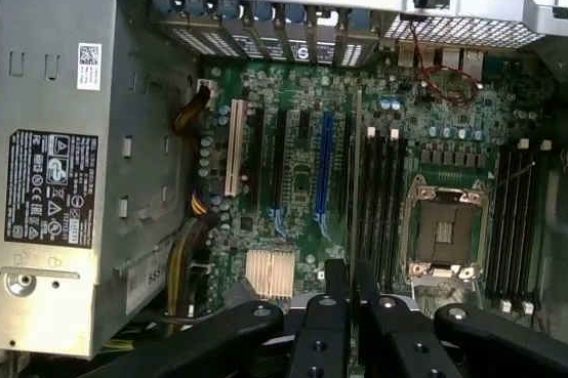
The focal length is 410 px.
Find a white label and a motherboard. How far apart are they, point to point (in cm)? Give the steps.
White label: at (88, 65), depth ≈ 22.3 cm
Motherboard: at (328, 162), depth ≈ 36.6 cm
Offset in the image plane ≈ 15.0 cm
Depth offset = 36.6 - 22.3 = 14.3 cm
Distance = √(offset in the image plane² + depth offset²) = √(15.0² + 14.3²) = 20.7 cm
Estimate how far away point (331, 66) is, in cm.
36.2
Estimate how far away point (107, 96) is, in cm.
22.5
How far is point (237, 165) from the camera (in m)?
0.36
